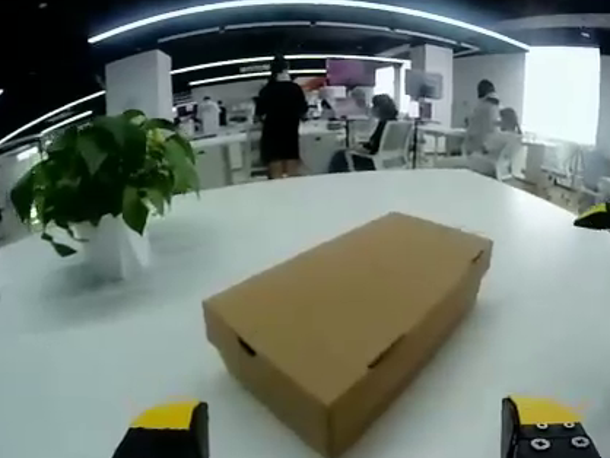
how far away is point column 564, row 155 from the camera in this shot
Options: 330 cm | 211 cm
330 cm
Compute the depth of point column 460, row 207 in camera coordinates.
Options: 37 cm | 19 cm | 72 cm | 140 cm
72 cm
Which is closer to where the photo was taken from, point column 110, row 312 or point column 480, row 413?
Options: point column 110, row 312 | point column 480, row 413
point column 480, row 413
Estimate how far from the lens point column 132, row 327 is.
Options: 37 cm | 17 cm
37 cm
